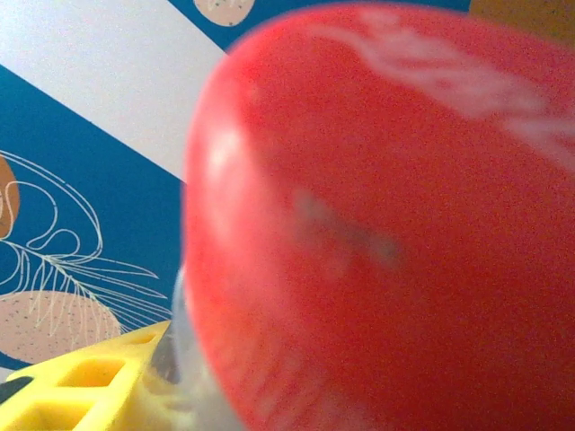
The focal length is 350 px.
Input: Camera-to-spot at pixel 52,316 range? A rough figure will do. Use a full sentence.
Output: The spot at pixel 52,316 is at a depth of 446 millimeters.
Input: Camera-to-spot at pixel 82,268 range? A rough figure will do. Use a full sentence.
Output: The spot at pixel 82,268 is at a depth of 404 millimeters.
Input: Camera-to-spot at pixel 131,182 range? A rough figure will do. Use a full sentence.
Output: The spot at pixel 131,182 is at a depth of 346 millimeters.
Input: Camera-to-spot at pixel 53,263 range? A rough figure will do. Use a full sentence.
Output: The spot at pixel 53,263 is at a depth of 395 millimeters.
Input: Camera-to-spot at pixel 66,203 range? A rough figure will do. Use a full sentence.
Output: The spot at pixel 66,203 is at a depth of 351 millimeters.
